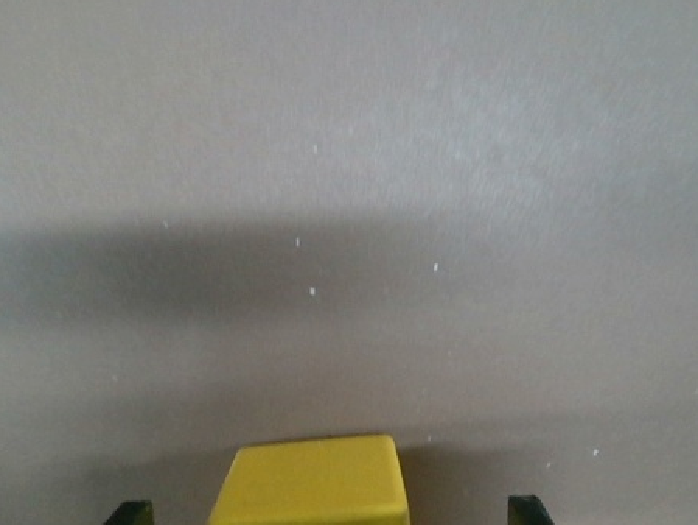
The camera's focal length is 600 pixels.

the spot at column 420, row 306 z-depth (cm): 18.3
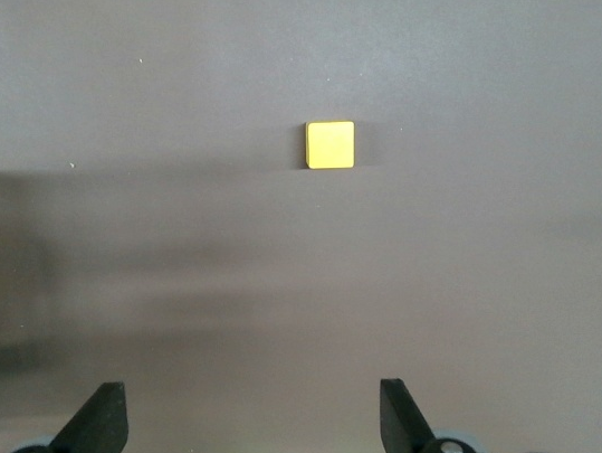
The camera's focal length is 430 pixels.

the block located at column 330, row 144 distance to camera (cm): 47.8
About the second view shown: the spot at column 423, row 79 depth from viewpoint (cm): 50.2
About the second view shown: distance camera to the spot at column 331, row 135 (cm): 47.5
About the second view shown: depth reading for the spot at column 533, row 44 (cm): 49.8
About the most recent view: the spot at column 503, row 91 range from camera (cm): 51.0
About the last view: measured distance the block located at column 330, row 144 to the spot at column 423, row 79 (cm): 13.7
